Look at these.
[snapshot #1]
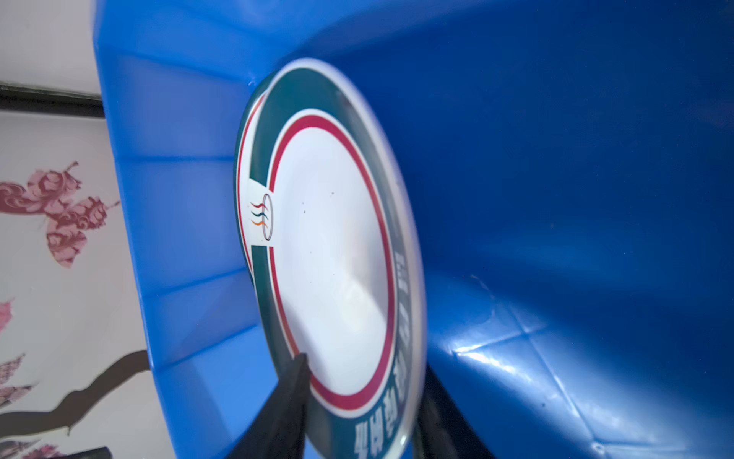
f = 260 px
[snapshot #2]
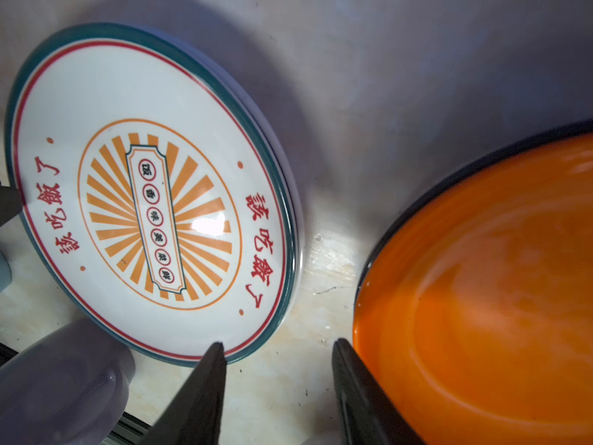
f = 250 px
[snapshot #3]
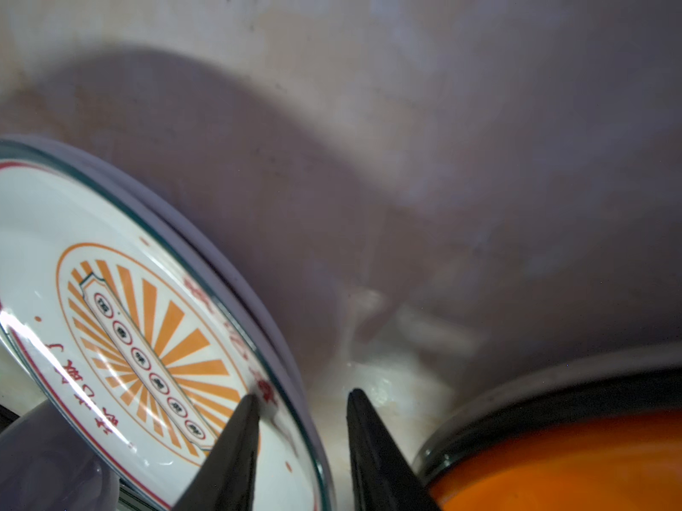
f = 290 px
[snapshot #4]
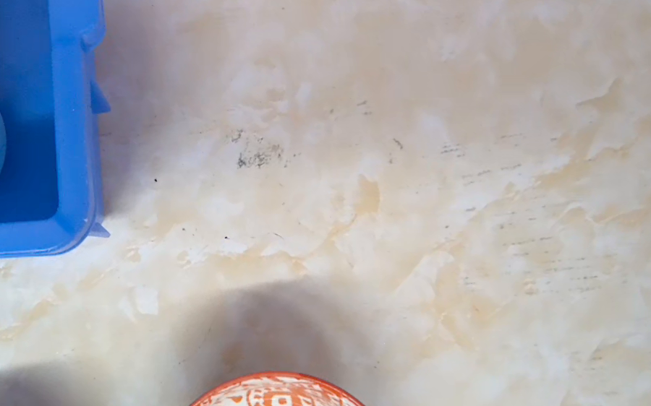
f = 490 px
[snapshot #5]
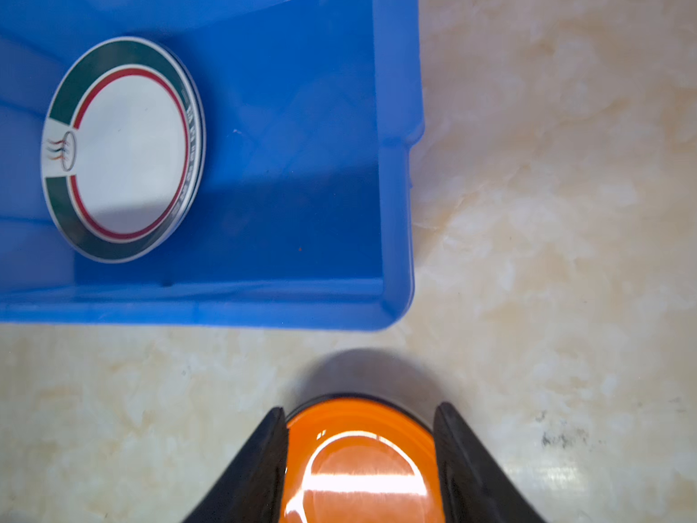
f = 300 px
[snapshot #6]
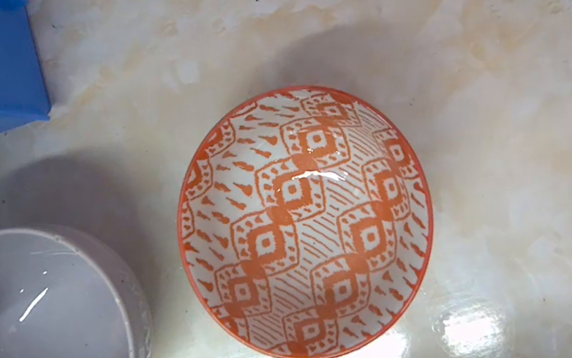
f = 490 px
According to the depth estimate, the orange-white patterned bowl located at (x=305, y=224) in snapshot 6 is 27.4 cm from the camera.
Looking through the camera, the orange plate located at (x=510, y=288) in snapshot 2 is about 11.1 cm away.
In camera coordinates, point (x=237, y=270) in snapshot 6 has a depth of 26.0 cm.
